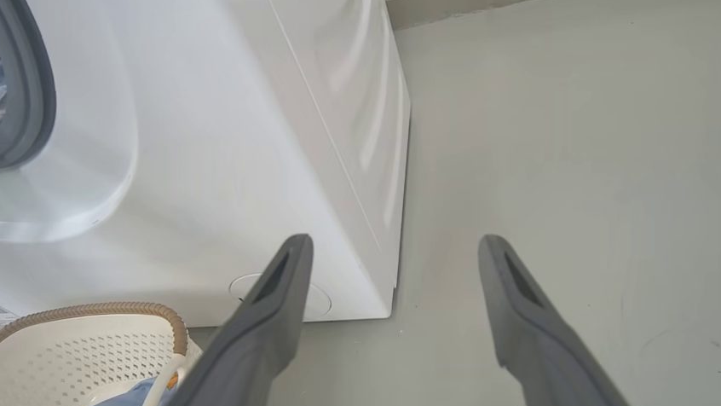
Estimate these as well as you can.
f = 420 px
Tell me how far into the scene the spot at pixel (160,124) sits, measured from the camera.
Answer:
Roughly 28.3 centimeters.
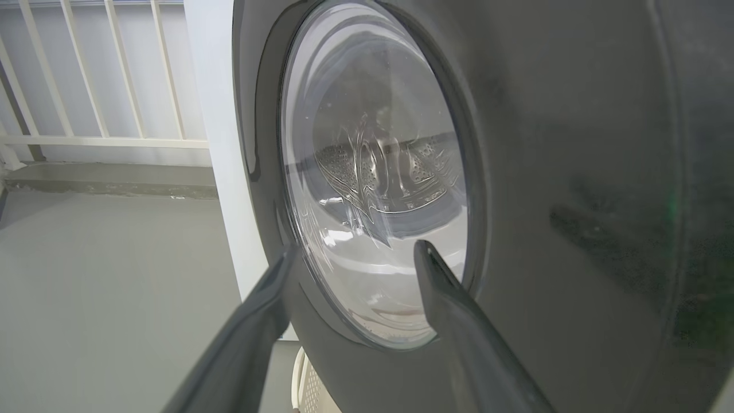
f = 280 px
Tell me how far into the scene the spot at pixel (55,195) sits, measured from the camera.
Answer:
Roughly 125.6 centimeters.
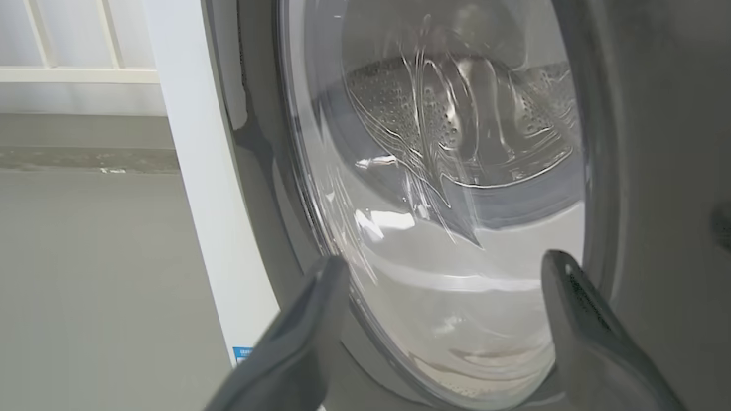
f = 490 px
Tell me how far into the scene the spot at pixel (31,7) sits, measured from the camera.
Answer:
Roughly 135.3 centimeters.
